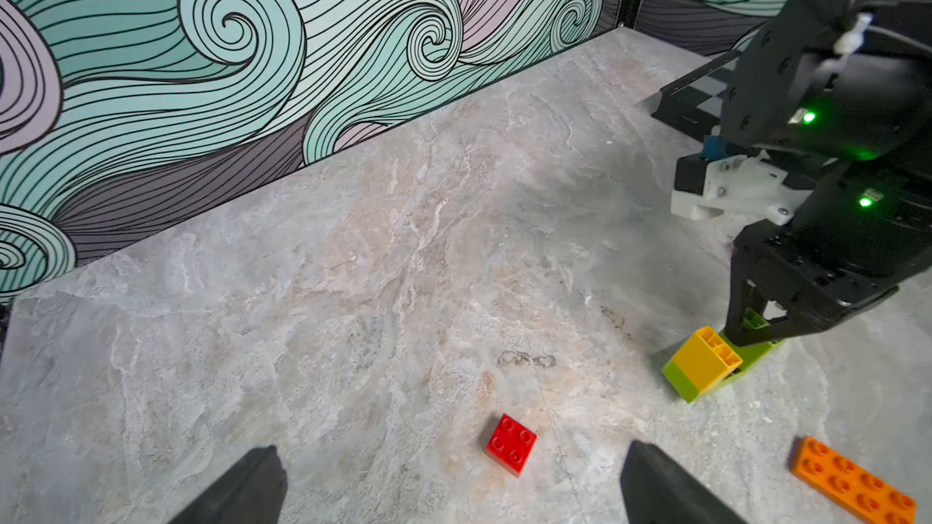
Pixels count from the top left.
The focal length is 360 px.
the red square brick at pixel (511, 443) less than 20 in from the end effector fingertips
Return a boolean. true
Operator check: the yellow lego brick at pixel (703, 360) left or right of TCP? right
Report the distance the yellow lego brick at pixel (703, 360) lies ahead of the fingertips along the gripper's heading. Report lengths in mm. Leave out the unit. 156
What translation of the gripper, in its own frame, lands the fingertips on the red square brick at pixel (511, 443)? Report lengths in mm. 50 right, 171 down, 135 forward
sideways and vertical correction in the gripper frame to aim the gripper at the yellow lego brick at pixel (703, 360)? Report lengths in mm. 201 right, 109 down
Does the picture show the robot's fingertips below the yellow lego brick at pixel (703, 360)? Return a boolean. true
